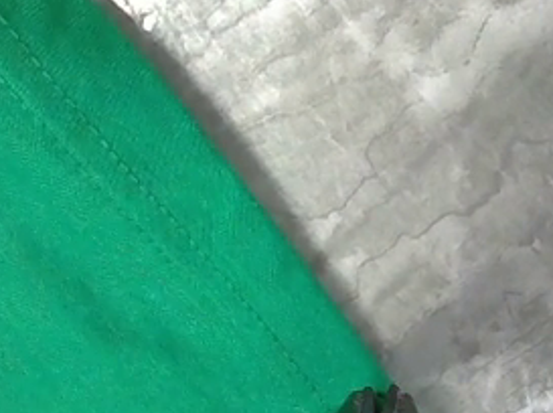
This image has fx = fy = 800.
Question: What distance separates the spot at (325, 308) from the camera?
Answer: 153 millimeters.

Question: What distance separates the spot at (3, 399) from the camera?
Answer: 171 millimeters.

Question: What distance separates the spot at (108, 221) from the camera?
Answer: 153 millimeters.

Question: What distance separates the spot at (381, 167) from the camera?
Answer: 144 millimeters.

